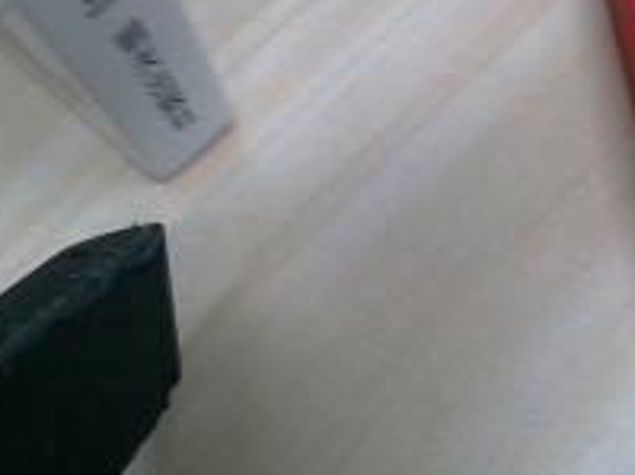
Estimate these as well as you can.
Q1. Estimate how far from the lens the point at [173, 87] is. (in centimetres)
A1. The point at [173, 87] sits about 10.0 cm away.

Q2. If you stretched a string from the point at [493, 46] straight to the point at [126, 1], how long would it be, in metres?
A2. They're about 0.063 m apart.

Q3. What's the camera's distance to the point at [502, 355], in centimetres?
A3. Maybe 9.9 cm.

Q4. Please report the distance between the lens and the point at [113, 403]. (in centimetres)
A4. 7.7 cm.

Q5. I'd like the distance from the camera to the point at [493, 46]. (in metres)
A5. About 0.118 m from the camera.

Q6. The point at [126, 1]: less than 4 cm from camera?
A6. No.

